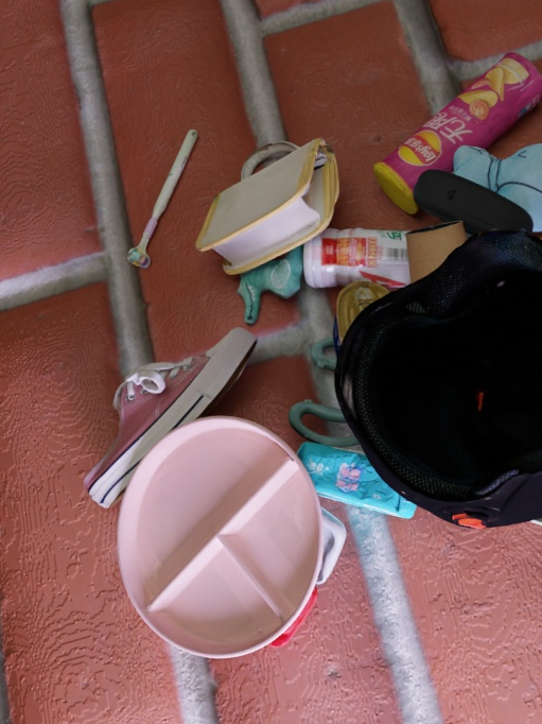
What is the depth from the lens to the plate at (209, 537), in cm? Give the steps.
Edges: (221, 416), (221, 659)
Actual span across the view ~ 23.6 cm
Span in the image = 659 - 416 = 243 px
Focal length ~ 970 px
Depth = focal length * actual span / span in the image = 970 * 23.6 / 243 = 94.2 cm
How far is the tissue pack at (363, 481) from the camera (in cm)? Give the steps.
Edges: (297, 450), (413, 516)
Actual span across the view ~ 13.3 cm
Span in the image = sqrt((413 - 297)**2 + (516 - 450)**2) = 133 px
Depth = focal length * actual span / span in the image = 970 * 13.3 / 133 = 97.0 cm
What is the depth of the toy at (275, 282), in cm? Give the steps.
Edges: (300, 246), (245, 323)
Actual span across the view ~ 10.7 cm
Span in the image = sqrt((300 - 245)**2 + (323 - 246)**2) = 95 px
Depth = focal length * actual span / span in the image = 970 * 10.7 / 95 = 109.3 cm
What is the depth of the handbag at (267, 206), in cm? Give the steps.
Edges: (196, 248), (338, 169)
Actual span across the view ~ 18.3 cm
Span in the image = sqrt((338 - 196)**2 + (248 - 169)**2) = 162 px
Depth = focal length * actual span / span in the image = 970 * 18.3 / 162 = 109.6 cm
